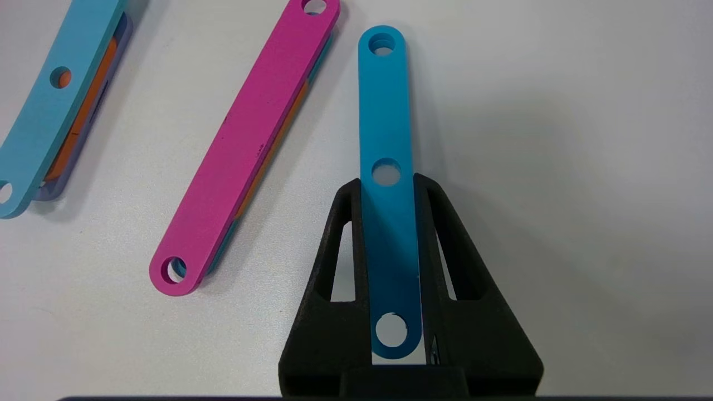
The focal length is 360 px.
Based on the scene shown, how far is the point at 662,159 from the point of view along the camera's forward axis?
0.130 meters

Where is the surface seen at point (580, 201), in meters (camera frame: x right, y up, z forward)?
(0.080, 0.001, 0.130)

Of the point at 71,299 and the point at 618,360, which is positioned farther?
the point at 71,299

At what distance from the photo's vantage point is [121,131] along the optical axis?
0.150 meters

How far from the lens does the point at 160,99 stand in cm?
15.1

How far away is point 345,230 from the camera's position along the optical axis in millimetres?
137

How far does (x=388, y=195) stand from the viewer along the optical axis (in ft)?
0.399

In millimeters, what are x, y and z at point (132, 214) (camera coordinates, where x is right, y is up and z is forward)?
(-91, -4, 145)

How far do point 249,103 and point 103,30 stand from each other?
7.0 cm

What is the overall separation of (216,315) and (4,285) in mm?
90

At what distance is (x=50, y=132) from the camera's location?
0.140 meters

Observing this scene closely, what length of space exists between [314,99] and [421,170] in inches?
2.01

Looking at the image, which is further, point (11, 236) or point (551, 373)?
point (11, 236)

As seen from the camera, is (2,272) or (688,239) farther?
(2,272)

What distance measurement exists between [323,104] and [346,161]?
0.025m

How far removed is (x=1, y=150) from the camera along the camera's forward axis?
0.140 meters

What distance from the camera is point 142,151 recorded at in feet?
0.486

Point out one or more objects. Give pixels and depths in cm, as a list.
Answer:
- blue bar (381, 106): 12.8 cm
